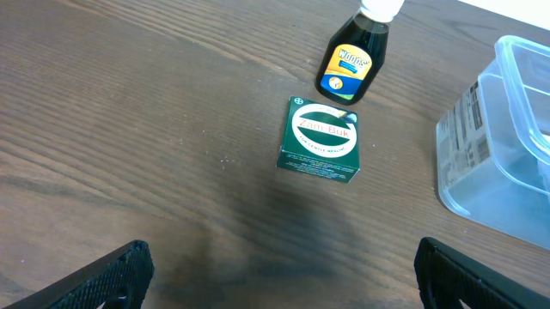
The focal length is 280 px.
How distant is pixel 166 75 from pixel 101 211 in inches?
5.49

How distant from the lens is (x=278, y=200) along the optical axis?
21.9 centimetres

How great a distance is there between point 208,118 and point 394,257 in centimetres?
19.1

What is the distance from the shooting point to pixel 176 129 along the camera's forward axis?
0.24 metres

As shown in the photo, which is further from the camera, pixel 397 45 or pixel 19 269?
pixel 397 45

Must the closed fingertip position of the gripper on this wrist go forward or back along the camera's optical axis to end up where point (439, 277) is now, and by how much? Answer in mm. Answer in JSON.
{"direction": "back", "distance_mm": 20}

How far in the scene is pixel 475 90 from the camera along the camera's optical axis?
240 millimetres

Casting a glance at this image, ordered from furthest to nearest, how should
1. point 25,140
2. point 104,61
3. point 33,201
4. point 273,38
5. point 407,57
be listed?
point 407,57
point 273,38
point 104,61
point 25,140
point 33,201

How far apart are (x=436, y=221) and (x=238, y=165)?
0.17 m

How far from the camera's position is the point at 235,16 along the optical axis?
1.115 feet

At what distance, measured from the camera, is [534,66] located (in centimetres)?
23.1

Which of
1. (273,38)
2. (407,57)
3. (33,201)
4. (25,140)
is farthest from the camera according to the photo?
(407,57)

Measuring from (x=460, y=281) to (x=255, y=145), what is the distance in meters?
0.19

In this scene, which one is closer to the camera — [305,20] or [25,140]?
[25,140]

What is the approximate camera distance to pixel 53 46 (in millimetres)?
261

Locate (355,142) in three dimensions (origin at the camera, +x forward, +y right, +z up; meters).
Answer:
(0.232, 0.065, 0.010)

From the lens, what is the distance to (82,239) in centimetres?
17.9

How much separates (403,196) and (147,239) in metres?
0.21

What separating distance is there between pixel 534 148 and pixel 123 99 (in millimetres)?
302

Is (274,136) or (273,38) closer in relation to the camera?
(274,136)

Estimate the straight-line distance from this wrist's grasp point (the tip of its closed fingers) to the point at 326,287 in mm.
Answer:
117

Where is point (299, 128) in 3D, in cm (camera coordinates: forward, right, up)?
(22.8, 1.8, 2.2)

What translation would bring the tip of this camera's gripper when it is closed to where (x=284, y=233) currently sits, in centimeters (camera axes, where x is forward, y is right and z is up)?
(11.0, 0.7, -2.4)

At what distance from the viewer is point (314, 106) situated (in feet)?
0.80

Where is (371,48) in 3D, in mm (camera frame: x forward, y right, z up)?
(240, 82, 92)

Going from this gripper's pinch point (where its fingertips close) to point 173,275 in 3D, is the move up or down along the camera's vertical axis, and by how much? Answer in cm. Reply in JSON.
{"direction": "down", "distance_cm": 4.3}

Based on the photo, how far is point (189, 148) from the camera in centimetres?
22.9
